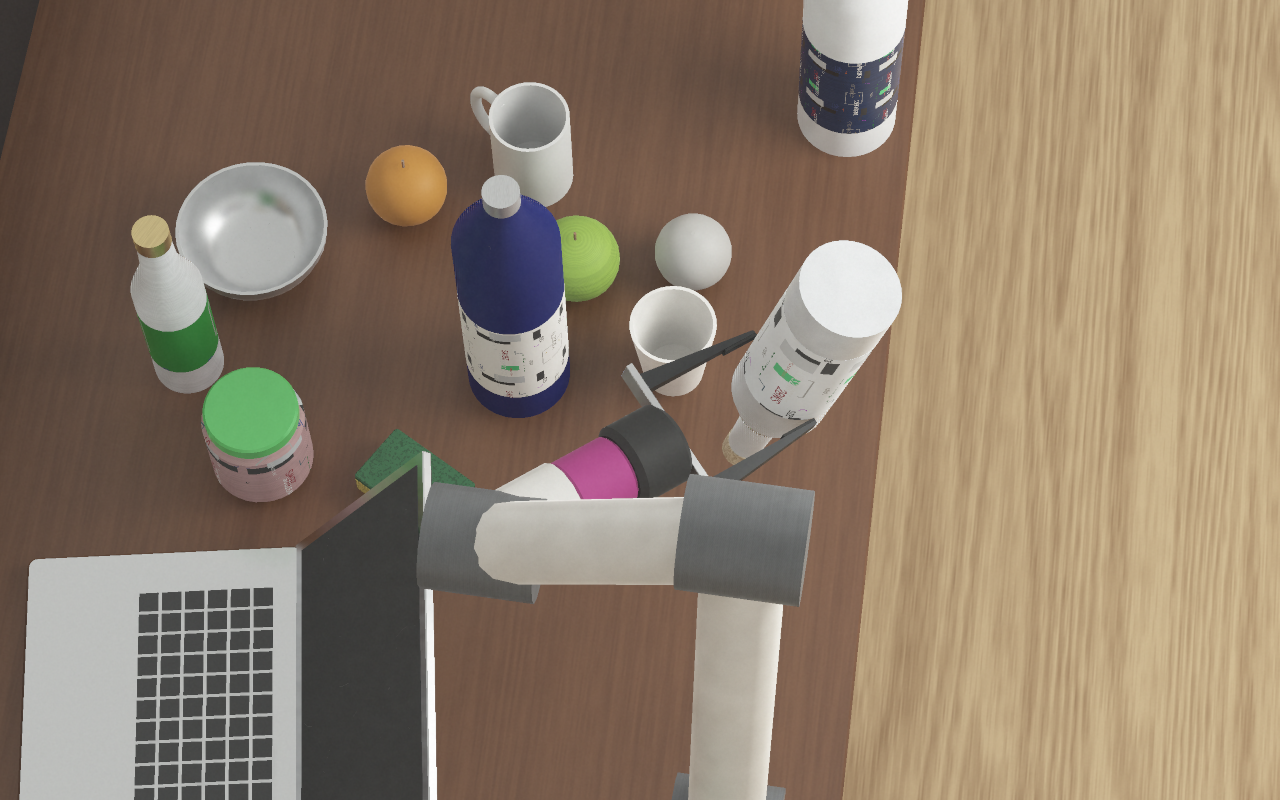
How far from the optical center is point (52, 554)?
9.012 feet

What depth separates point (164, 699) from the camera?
2674mm

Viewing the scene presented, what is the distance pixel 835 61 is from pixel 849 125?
0.330 feet

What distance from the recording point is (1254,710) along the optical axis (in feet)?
11.303

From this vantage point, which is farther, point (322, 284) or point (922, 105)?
point (922, 105)

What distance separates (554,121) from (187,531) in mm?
483

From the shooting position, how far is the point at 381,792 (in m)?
2.516

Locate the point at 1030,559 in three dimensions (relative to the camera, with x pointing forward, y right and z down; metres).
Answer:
(3.525, 0.421, 0.172)

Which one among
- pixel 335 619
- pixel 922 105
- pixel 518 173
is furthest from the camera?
pixel 922 105

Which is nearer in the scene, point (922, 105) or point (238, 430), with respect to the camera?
point (238, 430)

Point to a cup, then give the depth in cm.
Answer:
(672, 332), 280.8 cm

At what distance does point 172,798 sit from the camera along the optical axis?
8.647 feet

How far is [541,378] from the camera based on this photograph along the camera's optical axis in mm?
2743

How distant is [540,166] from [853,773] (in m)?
0.895

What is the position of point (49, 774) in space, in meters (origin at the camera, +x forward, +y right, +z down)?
(2.647, -0.478, 0.303)

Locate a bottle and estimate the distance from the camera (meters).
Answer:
(174, 311), 2.685 meters

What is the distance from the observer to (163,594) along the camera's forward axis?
2.715 m

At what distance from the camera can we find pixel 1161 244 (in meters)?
3.695

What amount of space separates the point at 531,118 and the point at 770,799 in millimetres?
717
